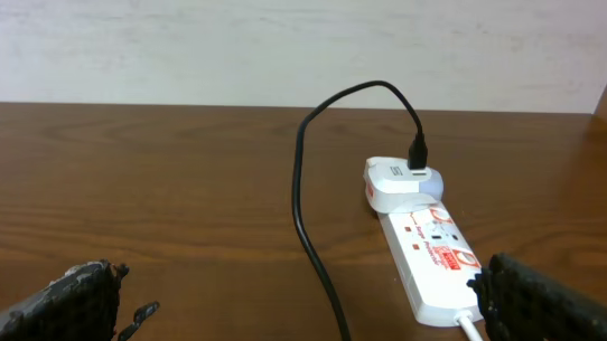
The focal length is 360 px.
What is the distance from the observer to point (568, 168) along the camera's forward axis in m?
0.48

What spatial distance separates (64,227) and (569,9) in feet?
2.41

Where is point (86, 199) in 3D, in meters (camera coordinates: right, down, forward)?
(-0.237, 0.032, 0.389)

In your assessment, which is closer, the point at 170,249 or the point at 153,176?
the point at 170,249

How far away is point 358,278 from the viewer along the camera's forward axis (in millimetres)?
312

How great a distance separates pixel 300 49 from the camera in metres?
0.57

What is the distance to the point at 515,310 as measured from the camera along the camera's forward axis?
8.1cm

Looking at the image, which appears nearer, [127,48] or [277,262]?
[277,262]

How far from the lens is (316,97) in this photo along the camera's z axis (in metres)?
0.61

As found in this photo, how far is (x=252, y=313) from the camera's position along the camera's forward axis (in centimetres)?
28.0

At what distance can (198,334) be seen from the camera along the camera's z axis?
263mm

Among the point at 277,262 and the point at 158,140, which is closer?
the point at 277,262

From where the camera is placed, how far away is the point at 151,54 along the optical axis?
0.56 metres

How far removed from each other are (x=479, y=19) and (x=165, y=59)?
0.49 m

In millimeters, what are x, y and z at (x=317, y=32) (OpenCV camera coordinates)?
(21, -212, 554)

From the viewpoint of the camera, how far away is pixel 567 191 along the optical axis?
434 mm

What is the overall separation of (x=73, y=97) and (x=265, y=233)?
0.46m

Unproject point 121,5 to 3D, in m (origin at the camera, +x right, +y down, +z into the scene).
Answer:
(-0.269, -0.245, 0.519)

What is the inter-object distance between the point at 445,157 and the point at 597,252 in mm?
189

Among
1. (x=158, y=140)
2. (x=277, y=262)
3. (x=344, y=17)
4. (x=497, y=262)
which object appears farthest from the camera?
(x=344, y=17)

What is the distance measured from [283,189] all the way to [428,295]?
0.20m

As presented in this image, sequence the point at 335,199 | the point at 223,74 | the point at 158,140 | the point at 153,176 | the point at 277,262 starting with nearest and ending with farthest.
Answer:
the point at 277,262, the point at 335,199, the point at 153,176, the point at 158,140, the point at 223,74

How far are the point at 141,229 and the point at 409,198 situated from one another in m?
0.26
